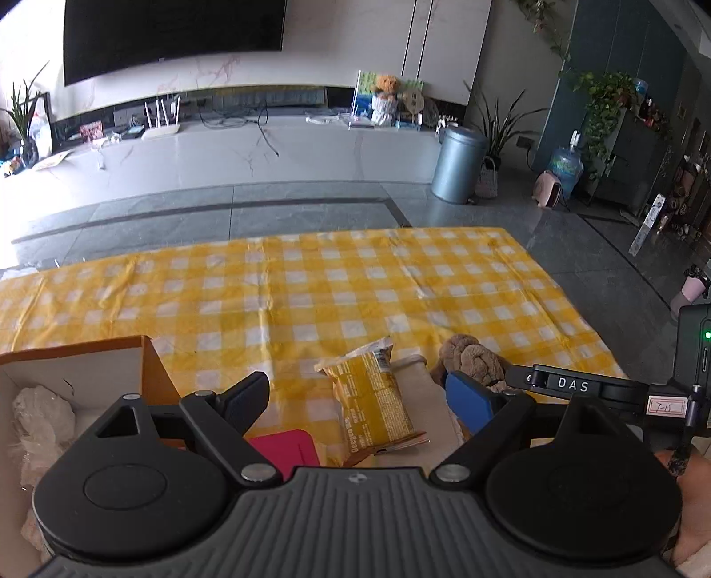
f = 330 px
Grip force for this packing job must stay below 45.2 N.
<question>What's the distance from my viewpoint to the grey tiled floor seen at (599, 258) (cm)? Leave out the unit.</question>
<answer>153.4</answer>
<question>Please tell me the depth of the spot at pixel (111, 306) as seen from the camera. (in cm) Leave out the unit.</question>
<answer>38.1</answer>
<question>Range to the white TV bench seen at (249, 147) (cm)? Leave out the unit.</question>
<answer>139.9</answer>
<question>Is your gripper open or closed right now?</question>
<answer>Open</answer>
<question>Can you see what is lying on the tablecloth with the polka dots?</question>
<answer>The tablecloth is checked, not polka-dotted.</answer>
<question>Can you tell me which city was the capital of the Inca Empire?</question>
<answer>Cusco</answer>
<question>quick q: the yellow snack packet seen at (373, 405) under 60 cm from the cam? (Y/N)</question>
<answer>Y</answer>
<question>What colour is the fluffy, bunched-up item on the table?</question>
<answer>Brown</answer>
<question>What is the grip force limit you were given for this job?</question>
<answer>45.2 N</answer>
